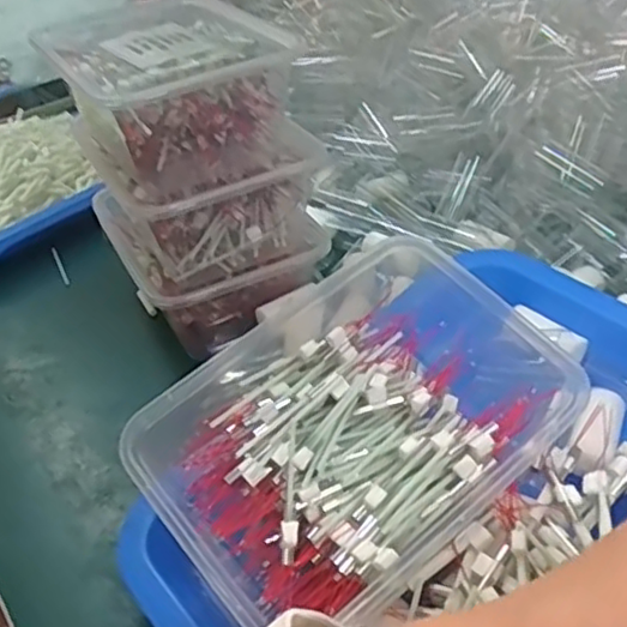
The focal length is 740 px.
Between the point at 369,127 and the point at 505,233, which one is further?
the point at 369,127

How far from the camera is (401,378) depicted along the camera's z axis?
341 mm

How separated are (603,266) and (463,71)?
213 mm

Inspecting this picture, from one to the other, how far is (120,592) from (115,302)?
23.5 centimetres

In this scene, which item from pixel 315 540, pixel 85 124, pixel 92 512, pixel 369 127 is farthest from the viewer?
pixel 369 127

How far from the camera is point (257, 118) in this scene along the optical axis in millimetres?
442

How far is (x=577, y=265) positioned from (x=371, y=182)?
7.10 inches

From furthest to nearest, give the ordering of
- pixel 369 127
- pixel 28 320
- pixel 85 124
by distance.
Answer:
pixel 369 127 > pixel 28 320 > pixel 85 124

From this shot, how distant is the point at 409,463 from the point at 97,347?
27.2cm

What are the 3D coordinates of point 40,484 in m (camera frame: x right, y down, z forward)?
(-0.149, 0.093, 0.401)

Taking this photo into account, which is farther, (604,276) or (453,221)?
(453,221)

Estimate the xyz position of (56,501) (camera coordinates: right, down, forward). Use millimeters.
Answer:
(-136, 100, 391)

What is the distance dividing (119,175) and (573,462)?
29.4 centimetres

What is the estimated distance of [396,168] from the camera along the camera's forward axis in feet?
1.995

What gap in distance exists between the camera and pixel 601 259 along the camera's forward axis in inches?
19.32

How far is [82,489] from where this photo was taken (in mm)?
393

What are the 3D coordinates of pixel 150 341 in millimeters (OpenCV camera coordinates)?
(-111, 19, 501)

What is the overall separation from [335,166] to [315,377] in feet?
1.007

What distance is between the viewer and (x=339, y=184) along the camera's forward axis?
23.54 inches

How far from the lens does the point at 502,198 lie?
536 mm

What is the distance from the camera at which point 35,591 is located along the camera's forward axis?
345 millimetres

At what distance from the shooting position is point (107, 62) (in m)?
0.421

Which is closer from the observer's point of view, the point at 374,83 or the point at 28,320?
the point at 28,320
